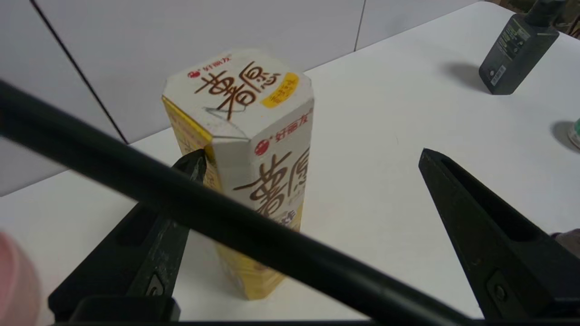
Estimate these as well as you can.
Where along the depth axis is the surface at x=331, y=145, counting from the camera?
About 39.8 cm.

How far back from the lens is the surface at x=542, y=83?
Estimated at 47.6 cm.

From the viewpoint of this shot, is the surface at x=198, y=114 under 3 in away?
no

